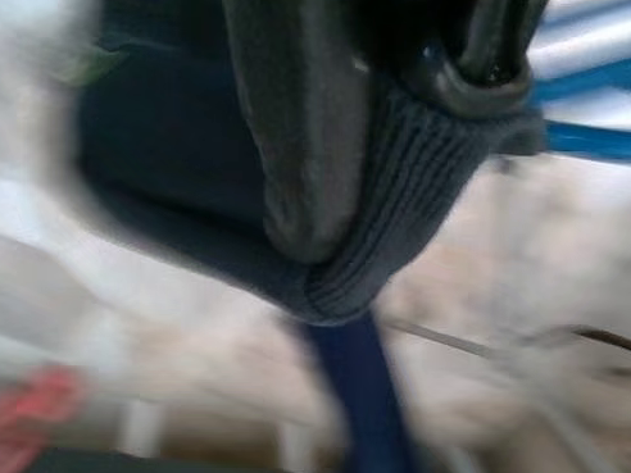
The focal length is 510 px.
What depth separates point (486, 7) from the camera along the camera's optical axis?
3.00 inches

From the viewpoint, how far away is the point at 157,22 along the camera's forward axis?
0.192 m

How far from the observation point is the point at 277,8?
0.076 meters

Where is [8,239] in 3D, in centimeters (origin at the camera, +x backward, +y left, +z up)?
(-94.7, 55.4, -0.6)

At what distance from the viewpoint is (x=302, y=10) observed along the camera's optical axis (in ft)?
0.244

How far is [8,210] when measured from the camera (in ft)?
3.024

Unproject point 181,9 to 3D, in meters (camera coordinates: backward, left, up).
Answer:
(-0.185, 0.047, 0.079)

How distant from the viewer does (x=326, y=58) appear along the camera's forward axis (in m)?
0.079

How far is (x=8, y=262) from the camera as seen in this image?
971 mm

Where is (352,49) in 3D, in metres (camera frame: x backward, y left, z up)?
(-0.079, -0.006, 0.028)

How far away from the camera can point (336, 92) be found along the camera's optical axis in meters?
0.082

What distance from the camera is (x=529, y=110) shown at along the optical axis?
82 mm
